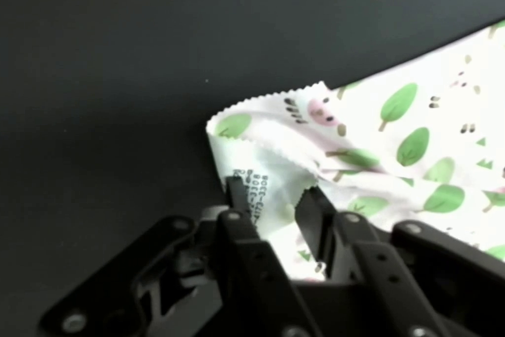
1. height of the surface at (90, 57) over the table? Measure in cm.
0.0 cm
